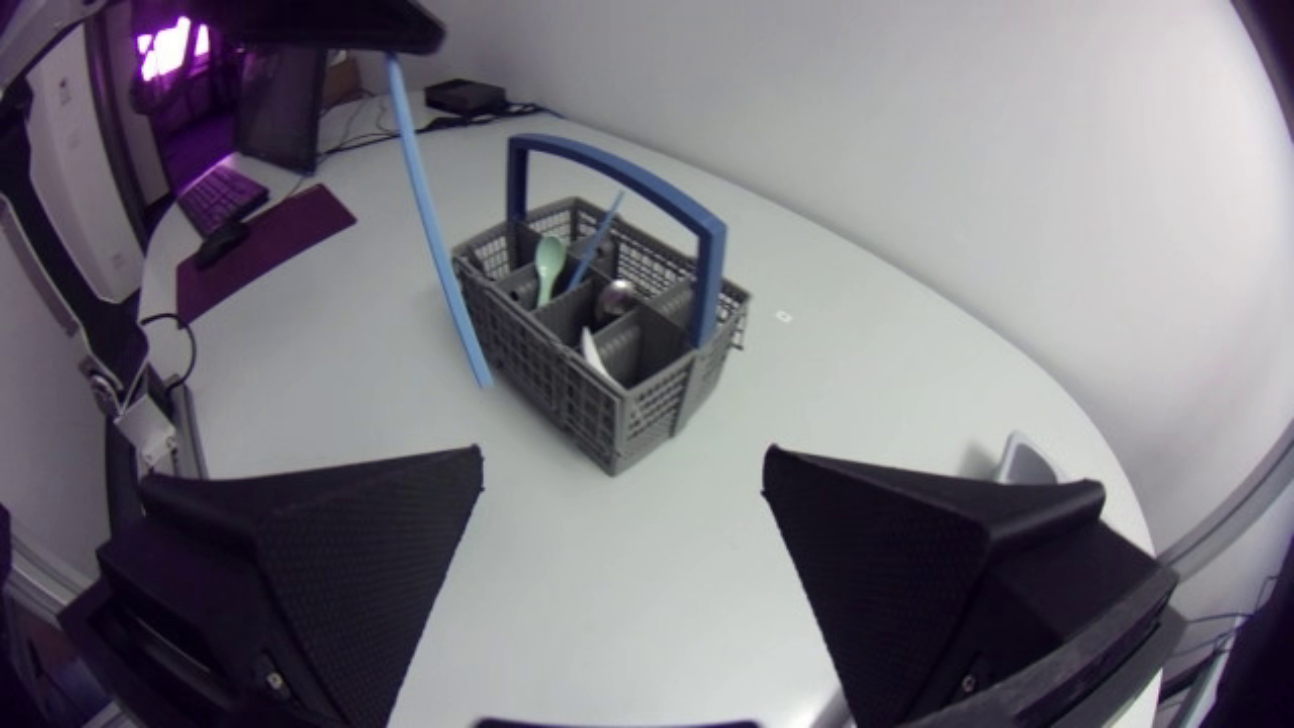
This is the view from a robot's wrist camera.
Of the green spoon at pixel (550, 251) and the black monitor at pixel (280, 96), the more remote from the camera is the black monitor.
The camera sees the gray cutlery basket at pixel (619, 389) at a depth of 11 inches.
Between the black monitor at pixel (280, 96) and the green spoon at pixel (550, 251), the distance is 37 inches.
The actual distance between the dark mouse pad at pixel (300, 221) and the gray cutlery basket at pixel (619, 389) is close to 27 inches.
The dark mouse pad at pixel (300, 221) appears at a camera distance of 25 inches.
